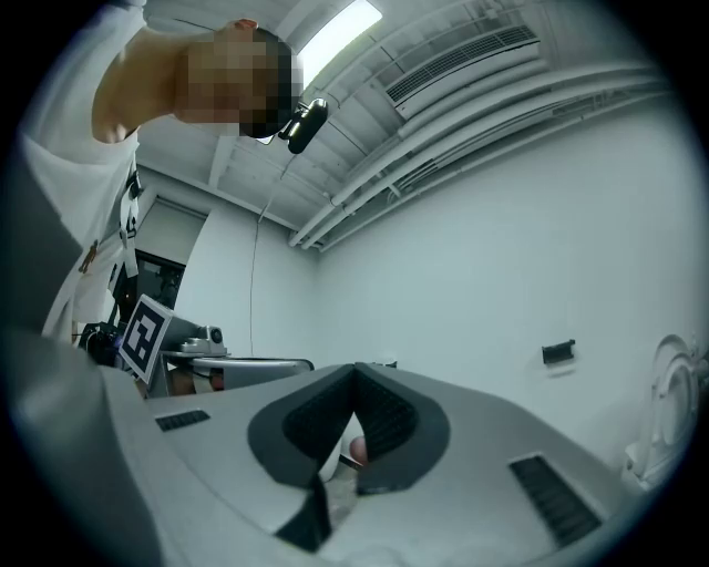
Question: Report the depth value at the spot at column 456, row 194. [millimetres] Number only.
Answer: 1127

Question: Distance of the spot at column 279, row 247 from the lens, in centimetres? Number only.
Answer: 201.5

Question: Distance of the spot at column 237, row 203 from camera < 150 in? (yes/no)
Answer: yes

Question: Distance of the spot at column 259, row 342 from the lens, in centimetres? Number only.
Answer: 153.1

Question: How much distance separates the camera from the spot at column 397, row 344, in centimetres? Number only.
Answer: 119.3

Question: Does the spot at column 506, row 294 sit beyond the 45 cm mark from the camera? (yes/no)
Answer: yes

